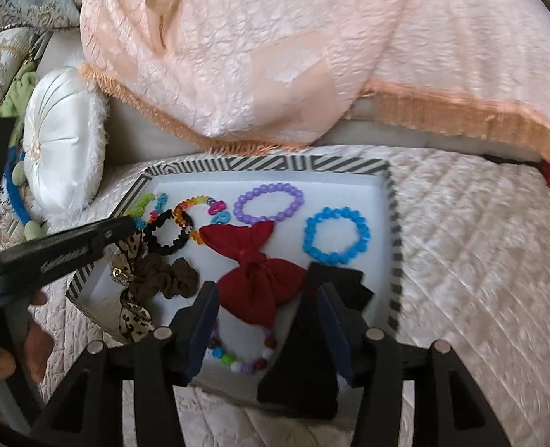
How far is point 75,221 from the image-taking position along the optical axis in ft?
1.204

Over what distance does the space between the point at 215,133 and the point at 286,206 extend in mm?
142

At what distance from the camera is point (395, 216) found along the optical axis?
0.174 meters

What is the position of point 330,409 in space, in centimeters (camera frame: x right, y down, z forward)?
(3.3, 10.6, 10.2)

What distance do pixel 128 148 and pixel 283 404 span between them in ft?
1.876

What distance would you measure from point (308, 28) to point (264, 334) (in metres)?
0.305

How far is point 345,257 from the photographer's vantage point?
0.620ft

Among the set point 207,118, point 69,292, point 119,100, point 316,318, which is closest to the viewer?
point 316,318

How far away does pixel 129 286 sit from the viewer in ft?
0.634

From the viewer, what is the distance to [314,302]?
149 millimetres

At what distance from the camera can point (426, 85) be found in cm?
19.2

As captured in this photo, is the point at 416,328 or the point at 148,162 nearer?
the point at 416,328

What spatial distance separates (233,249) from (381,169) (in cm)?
16.4

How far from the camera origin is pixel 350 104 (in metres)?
0.238

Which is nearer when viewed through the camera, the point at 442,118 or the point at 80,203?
the point at 442,118

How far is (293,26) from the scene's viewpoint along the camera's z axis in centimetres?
20.2

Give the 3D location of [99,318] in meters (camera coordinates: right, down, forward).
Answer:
(-0.201, 0.109, 0.200)

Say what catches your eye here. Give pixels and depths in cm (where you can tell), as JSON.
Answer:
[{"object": "striped-rim white tray", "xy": [392, 233], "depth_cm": 17.5}, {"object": "brown scrunchie", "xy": [168, 278], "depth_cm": 19.4}, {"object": "red bow", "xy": [256, 272], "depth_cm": 18.1}, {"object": "black bead bracelet", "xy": [166, 233]}, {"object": "black cloth", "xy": [339, 283]}, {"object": "quilted cover", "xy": [471, 272]}]
